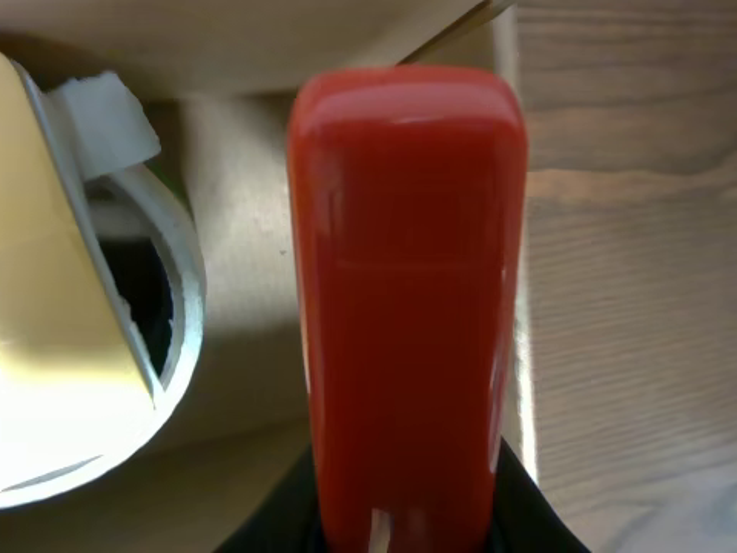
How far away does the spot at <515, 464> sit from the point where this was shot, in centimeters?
7.3 centimeters
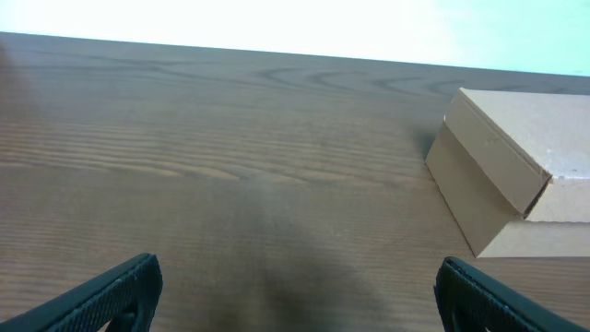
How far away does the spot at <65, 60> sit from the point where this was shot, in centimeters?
49.6 centimeters
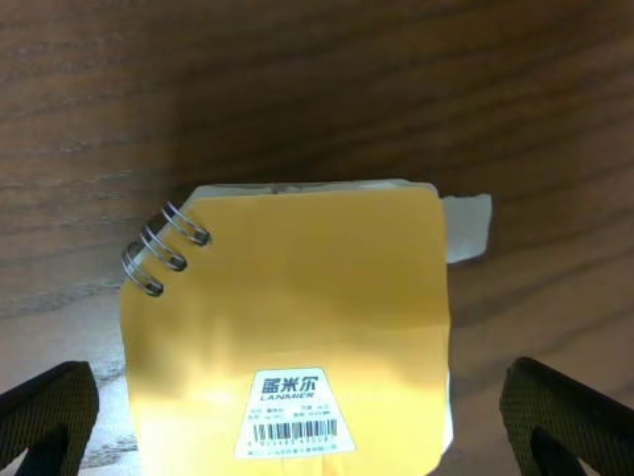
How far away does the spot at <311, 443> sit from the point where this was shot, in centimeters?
10.3 centimeters
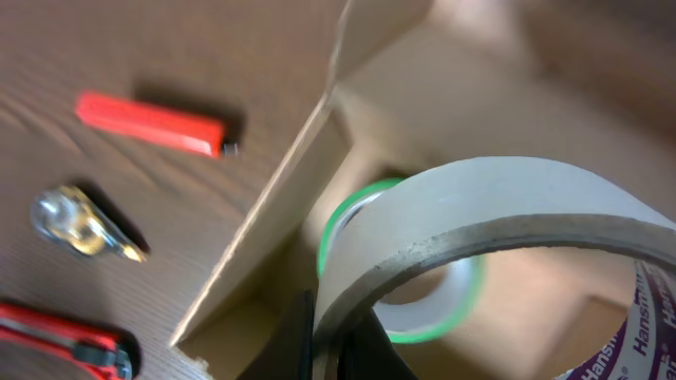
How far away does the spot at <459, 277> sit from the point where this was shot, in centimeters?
22.6 centimeters
